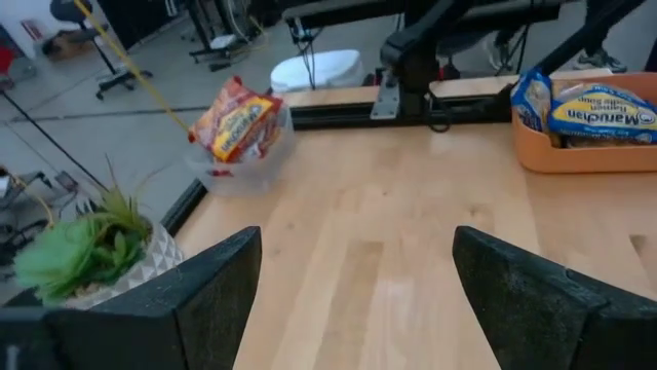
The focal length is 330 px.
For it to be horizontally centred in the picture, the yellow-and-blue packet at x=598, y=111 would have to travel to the left.
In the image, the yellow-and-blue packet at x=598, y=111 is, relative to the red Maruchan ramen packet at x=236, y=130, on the right.
